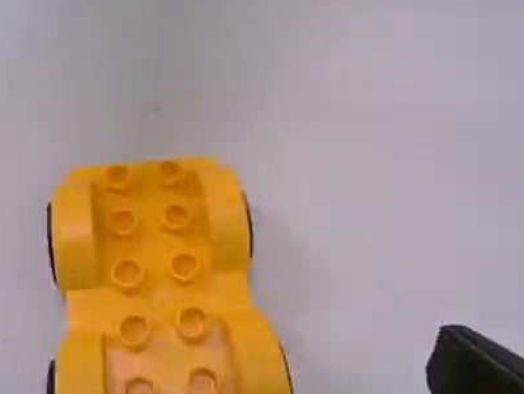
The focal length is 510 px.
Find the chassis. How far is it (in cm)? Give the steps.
Pixel: (158, 308)
Edges: (65, 317), (264, 317)
Size in pixels = 264 - 65 = 199 px
Physical size ≈ 5.4 cm
Distance = focal length × physical size / size in pixels = 510 × 5.4 / 199 = 13.8 cm
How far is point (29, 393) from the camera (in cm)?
14.7
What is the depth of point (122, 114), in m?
0.205
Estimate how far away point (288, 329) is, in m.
0.161
